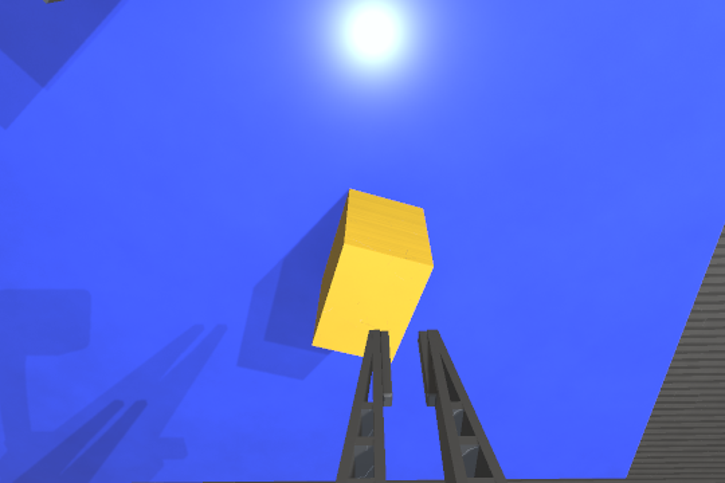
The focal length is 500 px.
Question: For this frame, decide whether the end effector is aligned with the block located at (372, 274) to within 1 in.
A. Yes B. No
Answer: B

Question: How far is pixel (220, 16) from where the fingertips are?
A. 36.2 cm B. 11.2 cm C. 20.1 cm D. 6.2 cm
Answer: C

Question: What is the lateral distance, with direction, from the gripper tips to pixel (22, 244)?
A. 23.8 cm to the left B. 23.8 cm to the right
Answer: A

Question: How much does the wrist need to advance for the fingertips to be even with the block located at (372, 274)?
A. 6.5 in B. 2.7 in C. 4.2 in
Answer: C

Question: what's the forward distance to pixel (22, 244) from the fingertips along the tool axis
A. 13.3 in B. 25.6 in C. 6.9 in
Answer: C

